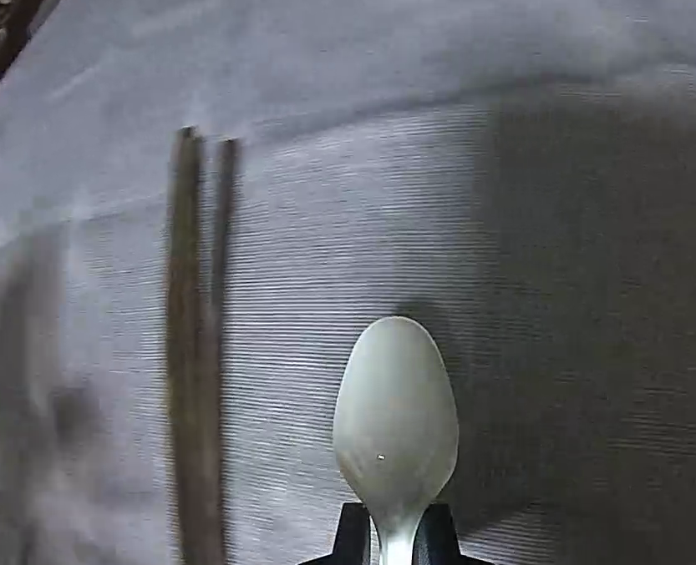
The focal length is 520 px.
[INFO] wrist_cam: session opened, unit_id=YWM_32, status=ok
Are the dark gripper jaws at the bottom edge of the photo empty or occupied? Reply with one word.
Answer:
Occupied
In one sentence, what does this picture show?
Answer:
A pale spoon is held between dark gripper jaws above a greyish cloth, with a long, thin brown object and its shadow to the left.
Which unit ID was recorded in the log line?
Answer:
The unit ID recorded is YWM_32.
Is it the point located at 548,4 or the point at 147,364 that's closer to the camera?
Answer:
the point located at 548,4
